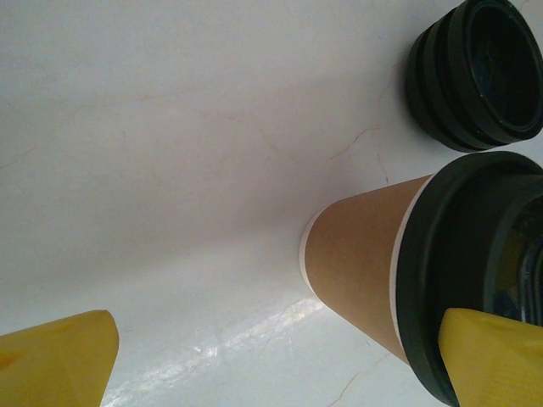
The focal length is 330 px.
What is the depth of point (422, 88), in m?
0.197
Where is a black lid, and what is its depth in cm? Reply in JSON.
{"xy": [464, 215], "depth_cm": 9.8}
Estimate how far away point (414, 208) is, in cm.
10.5
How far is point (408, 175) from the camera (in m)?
0.222
